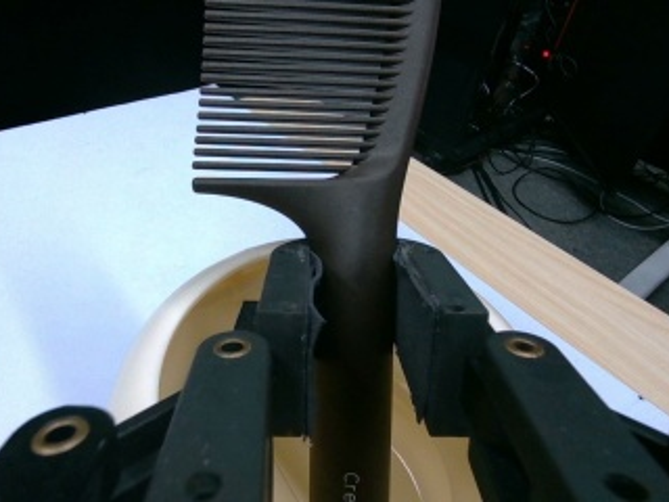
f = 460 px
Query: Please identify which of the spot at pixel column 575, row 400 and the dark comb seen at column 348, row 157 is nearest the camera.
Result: spot at pixel column 575, row 400
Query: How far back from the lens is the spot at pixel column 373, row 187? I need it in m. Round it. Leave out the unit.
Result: 0.09
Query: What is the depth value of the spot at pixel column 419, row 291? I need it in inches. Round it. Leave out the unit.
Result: 3
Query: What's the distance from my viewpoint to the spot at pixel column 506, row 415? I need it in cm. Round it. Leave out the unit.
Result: 6
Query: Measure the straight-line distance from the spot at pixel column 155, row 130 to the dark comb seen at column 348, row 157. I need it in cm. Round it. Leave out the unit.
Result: 31
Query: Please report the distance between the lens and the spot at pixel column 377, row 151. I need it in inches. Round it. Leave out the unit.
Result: 4
